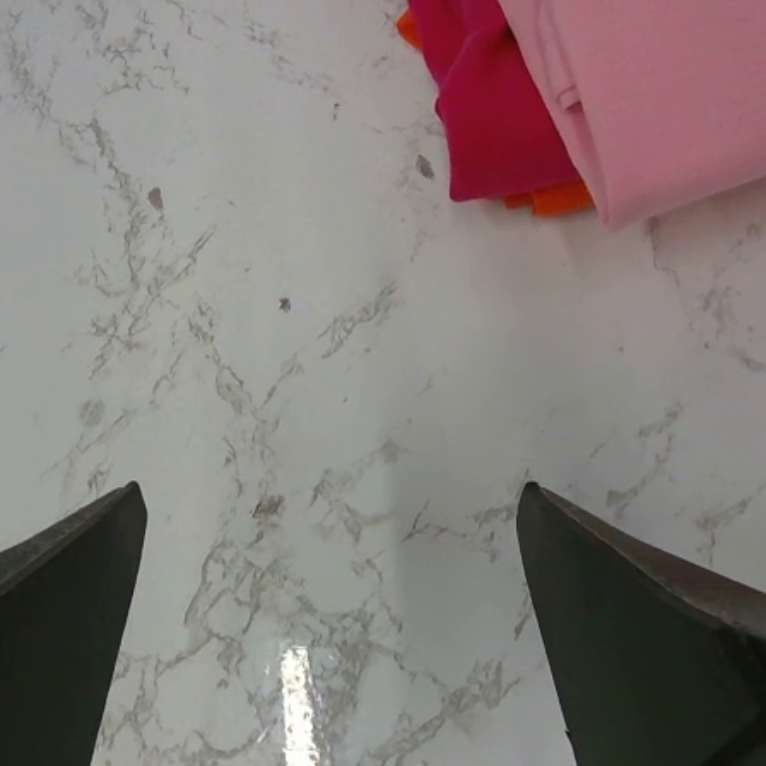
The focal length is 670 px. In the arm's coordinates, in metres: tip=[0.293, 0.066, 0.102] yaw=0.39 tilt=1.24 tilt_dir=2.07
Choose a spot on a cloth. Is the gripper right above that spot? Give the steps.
Cloth: at (679, 101)
Spot straight below the gripper: (414, 559)
Error right in the image ≈ 0.092 m
Error up in the image ≈ 0.100 m
Image right, in the arm's axes = (cos(yaw), sin(yaw)) = (cos(0.39), sin(0.39)) = (0.925, 0.380)
Image up, in the arm's axes = (-sin(yaw), cos(yaw)) = (-0.380, 0.925)
Move = error right × image right + error up × image up = 0.092 × (0.925, 0.380) + 0.100 × (-0.380, 0.925) = (0.047, 0.127) m
Goal = tip + move = (0.293, 0.066) + (0.047, 0.127) = (0.340, 0.193) m
Length of the move = √(0.047² + 0.127²) = 0.135 m
Lined up (within 0.02 m)? 0.135 ≥ 0.02, so no
